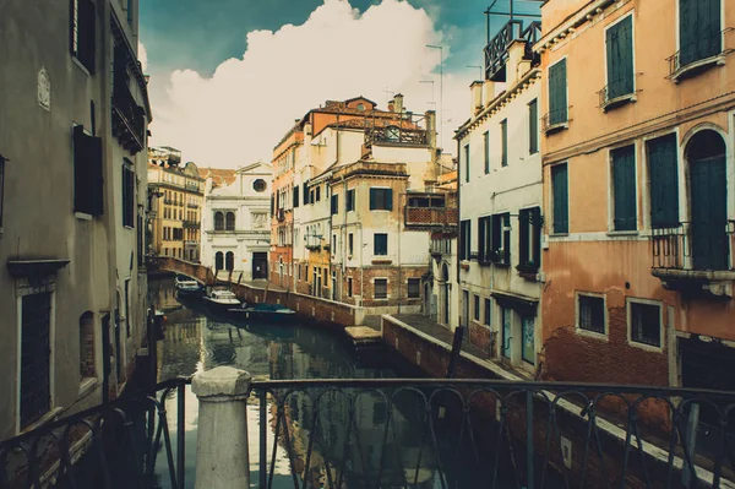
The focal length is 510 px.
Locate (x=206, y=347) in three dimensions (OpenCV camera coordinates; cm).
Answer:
(-729, 465, 2320)

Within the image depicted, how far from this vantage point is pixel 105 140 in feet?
28.9

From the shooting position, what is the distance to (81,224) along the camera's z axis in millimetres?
7570

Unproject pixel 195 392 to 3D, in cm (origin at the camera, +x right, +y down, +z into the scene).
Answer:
(-92, 79, 275)

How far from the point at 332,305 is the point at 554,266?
16478 mm

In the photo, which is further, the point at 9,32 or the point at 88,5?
the point at 88,5

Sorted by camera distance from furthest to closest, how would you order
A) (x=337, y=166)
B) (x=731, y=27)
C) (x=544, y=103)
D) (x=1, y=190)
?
(x=337, y=166), (x=544, y=103), (x=731, y=27), (x=1, y=190)

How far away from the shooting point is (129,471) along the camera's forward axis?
1015cm

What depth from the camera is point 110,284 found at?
9.12 metres

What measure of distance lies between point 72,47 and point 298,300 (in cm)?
2331

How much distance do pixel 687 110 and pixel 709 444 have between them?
15.2 ft

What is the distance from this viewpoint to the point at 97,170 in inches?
300

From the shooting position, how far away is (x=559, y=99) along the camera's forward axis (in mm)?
10297

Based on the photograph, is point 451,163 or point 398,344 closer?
point 398,344

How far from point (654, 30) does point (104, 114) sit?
897 cm

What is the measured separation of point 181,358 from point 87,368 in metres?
13.2

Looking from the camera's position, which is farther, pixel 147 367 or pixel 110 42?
pixel 147 367

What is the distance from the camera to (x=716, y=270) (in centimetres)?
666

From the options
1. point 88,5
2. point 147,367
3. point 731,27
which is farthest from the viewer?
point 147,367

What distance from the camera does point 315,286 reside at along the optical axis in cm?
3084

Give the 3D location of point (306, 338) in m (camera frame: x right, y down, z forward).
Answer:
(-2.97, 4.61, 25.09)

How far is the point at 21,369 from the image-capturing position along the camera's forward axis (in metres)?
5.84

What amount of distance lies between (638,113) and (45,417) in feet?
31.1
